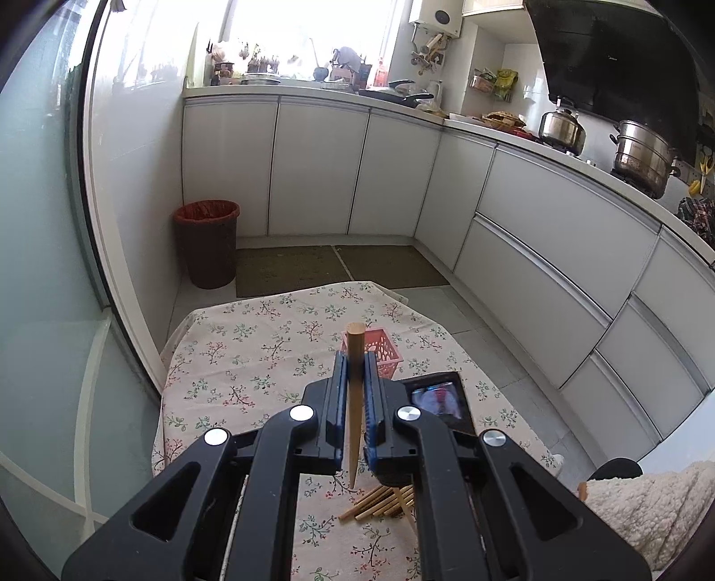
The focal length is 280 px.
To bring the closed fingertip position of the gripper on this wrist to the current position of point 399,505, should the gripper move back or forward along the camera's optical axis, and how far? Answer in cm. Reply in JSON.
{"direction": "forward", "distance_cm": 16.4}

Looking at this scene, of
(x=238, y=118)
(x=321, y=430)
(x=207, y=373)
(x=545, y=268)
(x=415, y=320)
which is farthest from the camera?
(x=238, y=118)

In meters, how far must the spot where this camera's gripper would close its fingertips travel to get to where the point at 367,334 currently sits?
0.321

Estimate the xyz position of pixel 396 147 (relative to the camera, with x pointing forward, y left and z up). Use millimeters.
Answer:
(1173, -184, 693)

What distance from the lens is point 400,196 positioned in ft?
4.441

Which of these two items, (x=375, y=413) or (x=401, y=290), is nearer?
(x=375, y=413)

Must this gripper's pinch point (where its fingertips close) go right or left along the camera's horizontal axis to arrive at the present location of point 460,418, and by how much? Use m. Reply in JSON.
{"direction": "right", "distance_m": 0.108}

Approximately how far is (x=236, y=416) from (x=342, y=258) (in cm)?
105.5

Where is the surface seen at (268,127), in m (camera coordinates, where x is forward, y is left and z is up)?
(0.935, 0.361, 0.675)

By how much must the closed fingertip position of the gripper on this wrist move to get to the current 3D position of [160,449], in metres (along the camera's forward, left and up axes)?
(0.135, 0.277, -0.186)

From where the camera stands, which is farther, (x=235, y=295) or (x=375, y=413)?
(x=235, y=295)

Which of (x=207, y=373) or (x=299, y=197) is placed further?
(x=299, y=197)

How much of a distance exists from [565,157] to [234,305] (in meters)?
1.044

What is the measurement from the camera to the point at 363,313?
2.058ft

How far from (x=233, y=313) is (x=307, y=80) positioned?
5.021ft

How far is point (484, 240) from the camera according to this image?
105.3cm

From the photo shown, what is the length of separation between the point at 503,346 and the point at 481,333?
0.382ft

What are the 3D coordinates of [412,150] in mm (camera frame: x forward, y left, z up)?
(1209, -269, 698)

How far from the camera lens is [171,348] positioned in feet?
1.681

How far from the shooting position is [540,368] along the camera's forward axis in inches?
32.12

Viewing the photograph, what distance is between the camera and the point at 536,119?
3.647 feet

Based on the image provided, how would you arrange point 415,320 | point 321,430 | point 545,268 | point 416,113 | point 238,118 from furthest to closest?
point 416,113 → point 238,118 → point 545,268 → point 415,320 → point 321,430

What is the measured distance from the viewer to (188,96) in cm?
70.6

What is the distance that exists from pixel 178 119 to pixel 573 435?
6.137ft

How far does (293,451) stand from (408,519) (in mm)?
361

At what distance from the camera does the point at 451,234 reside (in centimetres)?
124.7

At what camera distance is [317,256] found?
4.362 ft
